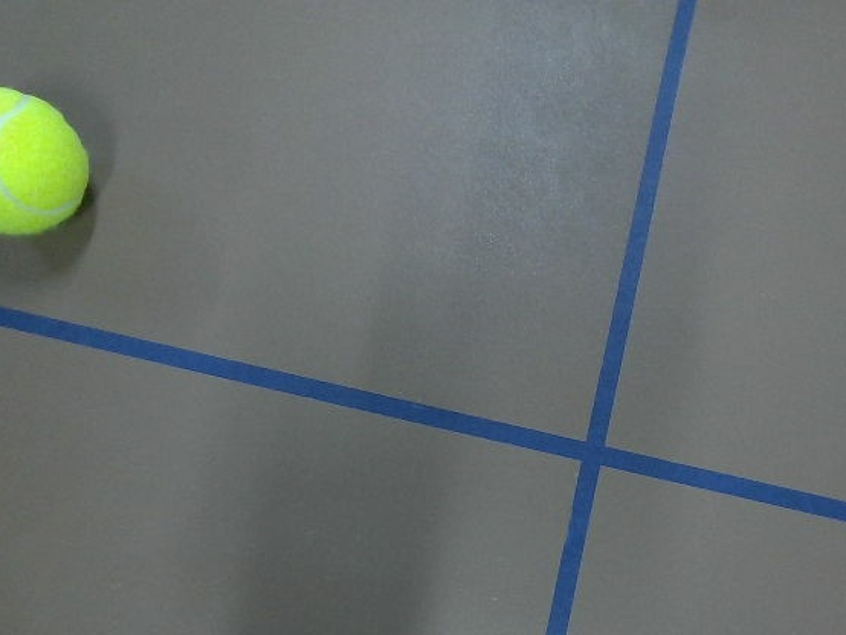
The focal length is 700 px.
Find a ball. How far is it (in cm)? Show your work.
Location: (31, 161)
Endpoints: (38, 98), (38, 234)
Span in the image = 234 − 98 = 136 px
True span ≈ 6.3 cm
Distance = focal length × true span ÷ span in the image = 700 × 6.3 ÷ 136 = 32.4 cm
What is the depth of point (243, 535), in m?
0.355
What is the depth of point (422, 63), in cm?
39.3
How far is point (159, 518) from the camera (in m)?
0.354
